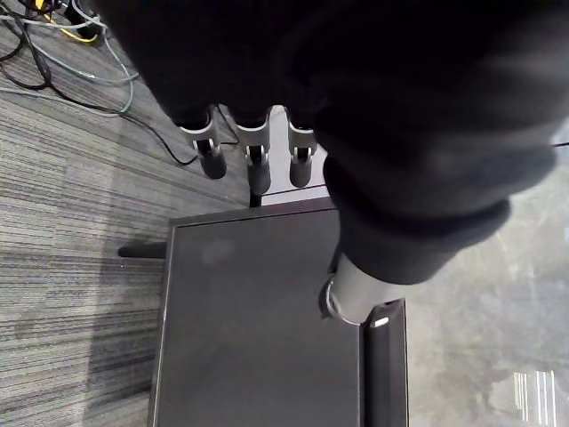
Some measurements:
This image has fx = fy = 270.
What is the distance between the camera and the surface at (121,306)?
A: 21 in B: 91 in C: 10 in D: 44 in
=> A: 21 in
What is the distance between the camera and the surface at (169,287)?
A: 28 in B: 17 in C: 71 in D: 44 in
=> B: 17 in
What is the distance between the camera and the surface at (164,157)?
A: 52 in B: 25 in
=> B: 25 in
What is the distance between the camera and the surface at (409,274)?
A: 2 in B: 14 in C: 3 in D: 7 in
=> C: 3 in
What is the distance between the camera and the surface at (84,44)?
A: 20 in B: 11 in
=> A: 20 in
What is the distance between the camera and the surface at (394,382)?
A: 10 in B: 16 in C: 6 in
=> A: 10 in
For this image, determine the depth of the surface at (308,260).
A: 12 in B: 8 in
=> A: 12 in
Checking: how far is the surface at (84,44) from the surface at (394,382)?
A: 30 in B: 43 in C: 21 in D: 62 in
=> A: 30 in
